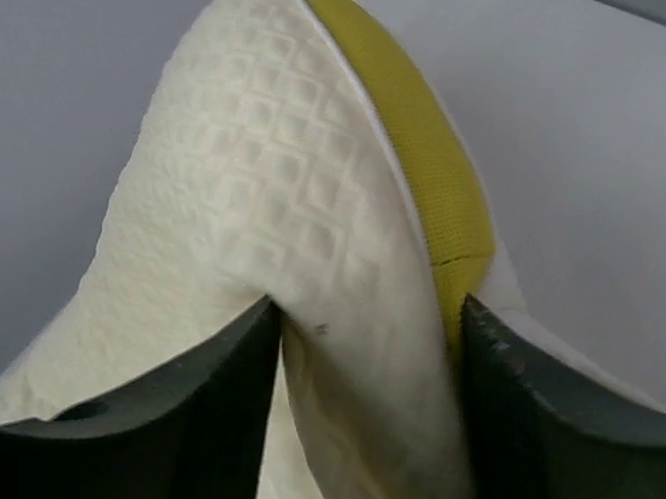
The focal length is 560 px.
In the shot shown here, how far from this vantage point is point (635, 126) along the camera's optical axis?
264 millimetres

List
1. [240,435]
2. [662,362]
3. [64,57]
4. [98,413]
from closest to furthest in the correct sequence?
[98,413]
[240,435]
[662,362]
[64,57]

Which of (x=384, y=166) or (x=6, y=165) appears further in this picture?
(x=6, y=165)

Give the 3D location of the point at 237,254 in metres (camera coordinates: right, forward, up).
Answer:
(-0.024, 0.145, -0.001)

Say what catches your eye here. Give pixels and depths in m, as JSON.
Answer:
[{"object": "pillow", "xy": [254, 213], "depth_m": 0.146}]

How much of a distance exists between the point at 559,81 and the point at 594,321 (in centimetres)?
14.3

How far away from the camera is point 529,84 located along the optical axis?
0.32 meters

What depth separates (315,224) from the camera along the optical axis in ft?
0.45

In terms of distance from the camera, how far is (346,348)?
12.8 centimetres

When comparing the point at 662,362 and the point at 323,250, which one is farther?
the point at 662,362

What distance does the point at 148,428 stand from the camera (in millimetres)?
69

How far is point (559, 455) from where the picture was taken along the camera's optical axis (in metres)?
0.07

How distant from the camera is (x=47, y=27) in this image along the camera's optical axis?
0.45 m

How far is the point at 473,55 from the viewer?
350 millimetres

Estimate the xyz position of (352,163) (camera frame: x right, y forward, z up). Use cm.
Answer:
(0.5, 13.8, 2.1)

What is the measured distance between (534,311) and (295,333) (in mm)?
161

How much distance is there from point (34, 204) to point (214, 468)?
20.03 inches

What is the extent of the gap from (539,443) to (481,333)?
0.04 meters
